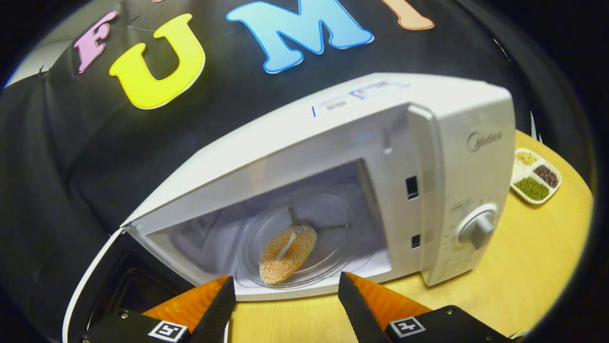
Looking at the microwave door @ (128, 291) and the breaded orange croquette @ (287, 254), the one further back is the breaded orange croquette.
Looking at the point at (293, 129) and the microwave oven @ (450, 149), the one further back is the point at (293, 129).
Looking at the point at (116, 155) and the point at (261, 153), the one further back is the point at (116, 155).
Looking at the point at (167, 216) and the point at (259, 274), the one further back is the point at (259, 274).
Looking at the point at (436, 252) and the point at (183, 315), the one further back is the point at (436, 252).
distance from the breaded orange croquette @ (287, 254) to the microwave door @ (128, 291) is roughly 23cm
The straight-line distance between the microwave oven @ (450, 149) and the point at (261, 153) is 12cm.
